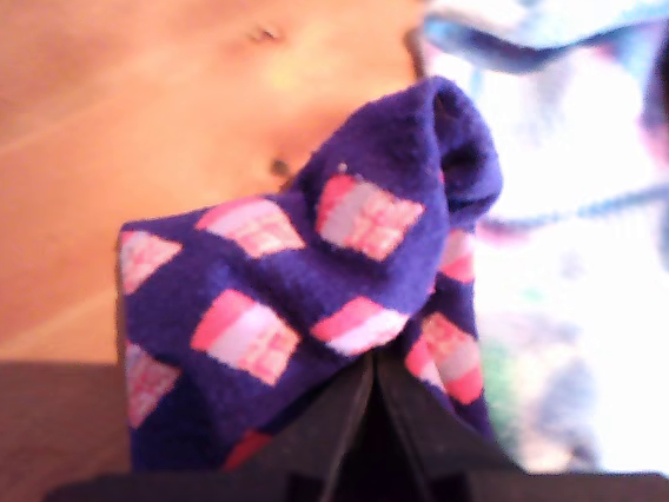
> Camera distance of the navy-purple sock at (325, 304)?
From the lens, the navy-purple sock at (325, 304) is about 107 mm away.
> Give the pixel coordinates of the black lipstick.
This image doesn't seem to have a black lipstick in it.
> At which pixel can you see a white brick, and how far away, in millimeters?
There isn't a white brick in this view.
